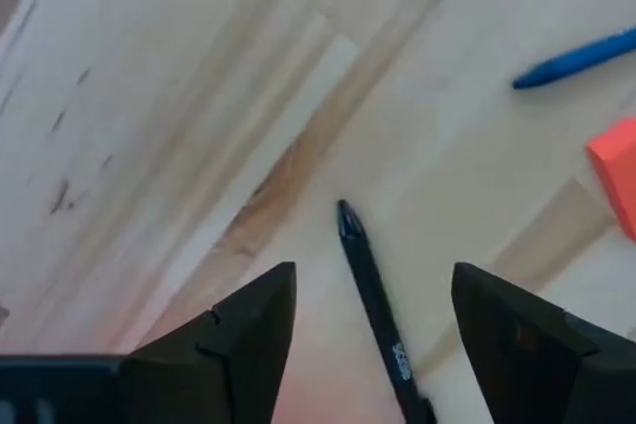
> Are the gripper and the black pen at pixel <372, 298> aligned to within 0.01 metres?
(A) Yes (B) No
B
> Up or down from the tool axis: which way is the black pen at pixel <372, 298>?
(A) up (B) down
B
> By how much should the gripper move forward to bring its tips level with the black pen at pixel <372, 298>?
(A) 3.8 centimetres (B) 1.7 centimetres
A
